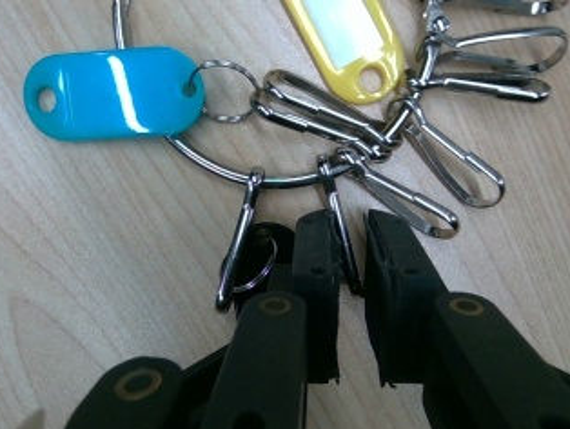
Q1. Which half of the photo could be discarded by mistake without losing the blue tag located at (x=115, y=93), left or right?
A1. Right

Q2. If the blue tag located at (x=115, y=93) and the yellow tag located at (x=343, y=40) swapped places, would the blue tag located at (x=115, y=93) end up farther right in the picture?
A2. Yes

